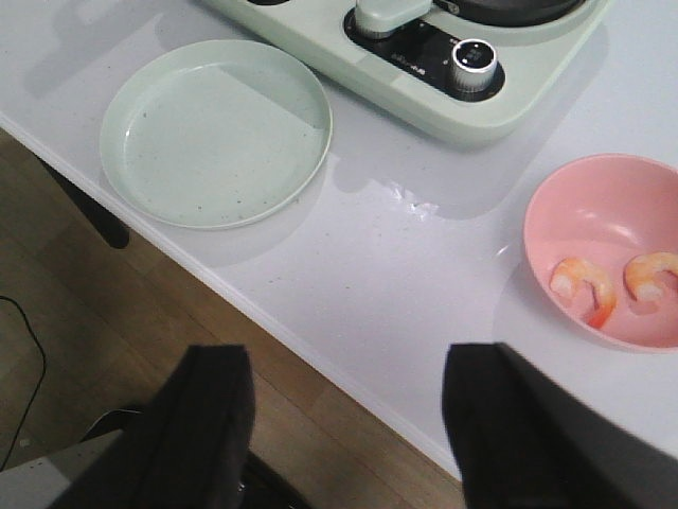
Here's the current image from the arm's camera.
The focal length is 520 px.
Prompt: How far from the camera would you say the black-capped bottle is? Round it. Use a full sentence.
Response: I don't see any black-capped bottle in this image.

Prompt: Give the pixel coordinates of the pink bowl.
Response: (609, 217)

